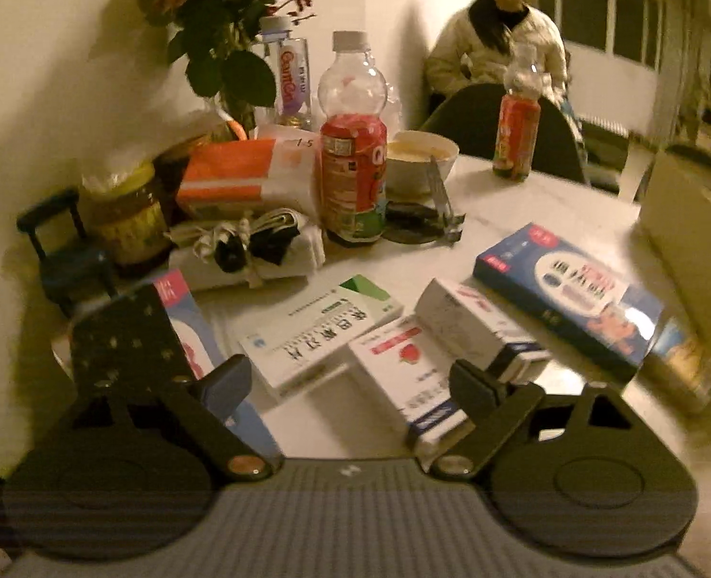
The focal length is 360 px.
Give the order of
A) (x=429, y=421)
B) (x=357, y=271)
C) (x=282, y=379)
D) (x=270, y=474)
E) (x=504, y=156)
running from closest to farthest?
(x=270, y=474), (x=429, y=421), (x=282, y=379), (x=357, y=271), (x=504, y=156)

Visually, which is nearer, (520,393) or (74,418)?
(74,418)

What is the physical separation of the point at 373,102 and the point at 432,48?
110.6cm

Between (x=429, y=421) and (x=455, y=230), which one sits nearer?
(x=429, y=421)

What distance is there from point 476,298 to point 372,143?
0.147 meters

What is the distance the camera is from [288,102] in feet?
0.991

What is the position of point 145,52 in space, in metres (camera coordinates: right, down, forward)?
(-0.226, -0.252, 0.268)

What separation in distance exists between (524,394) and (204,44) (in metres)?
0.337

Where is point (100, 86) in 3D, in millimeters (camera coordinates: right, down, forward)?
(-260, -203, 246)

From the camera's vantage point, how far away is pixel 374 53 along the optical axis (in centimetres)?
75.8

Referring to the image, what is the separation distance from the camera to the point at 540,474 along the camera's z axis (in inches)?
2.11

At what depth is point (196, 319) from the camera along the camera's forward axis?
0.206 meters

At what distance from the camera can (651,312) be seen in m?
0.234

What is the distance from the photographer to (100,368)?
163mm

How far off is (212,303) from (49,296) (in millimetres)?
156

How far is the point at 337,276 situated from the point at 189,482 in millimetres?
267

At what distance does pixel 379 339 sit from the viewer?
223 mm

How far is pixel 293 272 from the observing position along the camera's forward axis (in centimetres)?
29.0

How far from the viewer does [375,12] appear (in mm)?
687

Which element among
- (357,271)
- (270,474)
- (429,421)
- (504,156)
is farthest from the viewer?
(504,156)

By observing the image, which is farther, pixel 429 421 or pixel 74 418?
pixel 429 421

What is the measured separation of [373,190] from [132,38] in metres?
0.310

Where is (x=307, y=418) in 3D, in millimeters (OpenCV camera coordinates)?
(-30, 81, 211)
